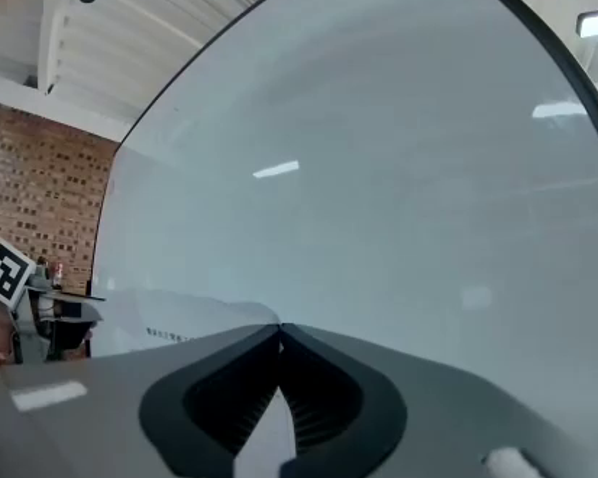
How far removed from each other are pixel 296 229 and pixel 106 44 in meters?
2.185

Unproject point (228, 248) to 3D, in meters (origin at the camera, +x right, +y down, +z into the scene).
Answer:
(-0.073, 0.010, 0.219)

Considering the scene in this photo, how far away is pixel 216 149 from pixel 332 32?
204mm

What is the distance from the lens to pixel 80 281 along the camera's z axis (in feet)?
4.402

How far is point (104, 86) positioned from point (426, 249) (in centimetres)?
254.2

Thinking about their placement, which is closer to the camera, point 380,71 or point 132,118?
point 380,71

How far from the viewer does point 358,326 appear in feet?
0.467

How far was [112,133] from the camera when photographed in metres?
1.540

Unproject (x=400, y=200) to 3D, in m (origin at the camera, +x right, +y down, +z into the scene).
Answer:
(0.068, -0.025, 0.139)

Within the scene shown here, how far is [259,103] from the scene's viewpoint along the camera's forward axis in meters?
0.230

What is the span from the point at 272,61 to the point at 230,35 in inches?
8.86

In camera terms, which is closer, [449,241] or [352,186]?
[449,241]

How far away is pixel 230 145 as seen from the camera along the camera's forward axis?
9.66 inches

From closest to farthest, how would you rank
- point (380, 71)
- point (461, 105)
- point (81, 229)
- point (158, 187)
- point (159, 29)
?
1. point (461, 105)
2. point (380, 71)
3. point (158, 187)
4. point (159, 29)
5. point (81, 229)

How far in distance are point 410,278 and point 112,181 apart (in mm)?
955

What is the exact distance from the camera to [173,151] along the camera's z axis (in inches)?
13.57

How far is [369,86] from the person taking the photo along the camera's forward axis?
15.8 centimetres

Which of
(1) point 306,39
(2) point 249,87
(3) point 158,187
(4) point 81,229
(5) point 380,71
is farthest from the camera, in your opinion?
(4) point 81,229

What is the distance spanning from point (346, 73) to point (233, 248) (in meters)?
0.204

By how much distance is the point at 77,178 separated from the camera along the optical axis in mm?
1328

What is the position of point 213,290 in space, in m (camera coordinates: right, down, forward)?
(-0.090, 0.056, 0.222)

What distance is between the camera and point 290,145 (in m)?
0.195
